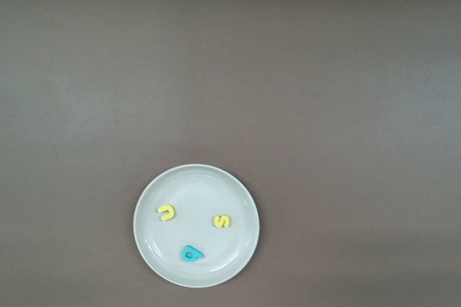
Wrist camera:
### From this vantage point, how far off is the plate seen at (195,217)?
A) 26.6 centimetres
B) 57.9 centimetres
B)

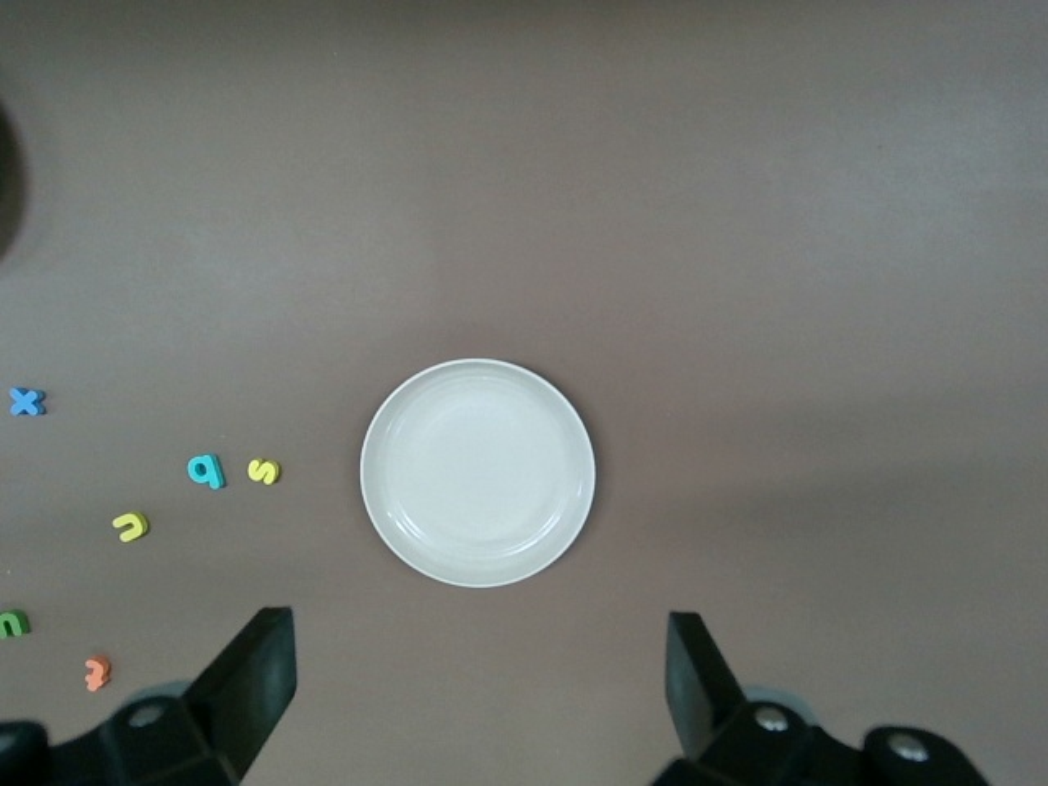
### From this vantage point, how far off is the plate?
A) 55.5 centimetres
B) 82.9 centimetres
A)

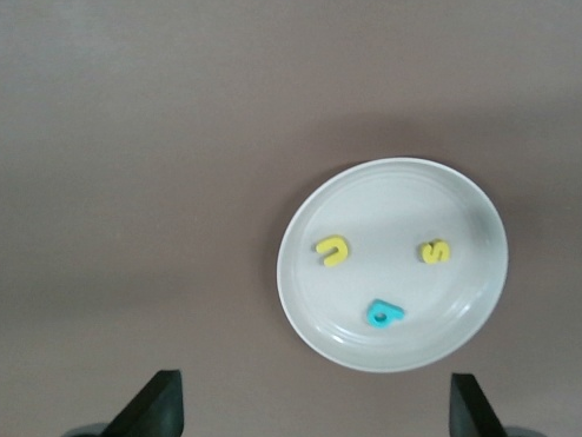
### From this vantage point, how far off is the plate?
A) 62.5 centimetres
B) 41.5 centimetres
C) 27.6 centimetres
B)

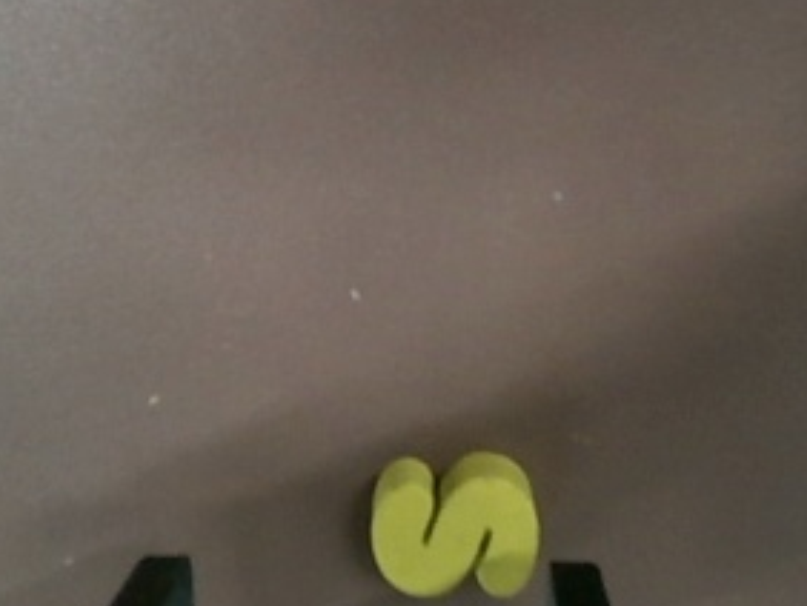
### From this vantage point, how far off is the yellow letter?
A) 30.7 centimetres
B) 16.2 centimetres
B)

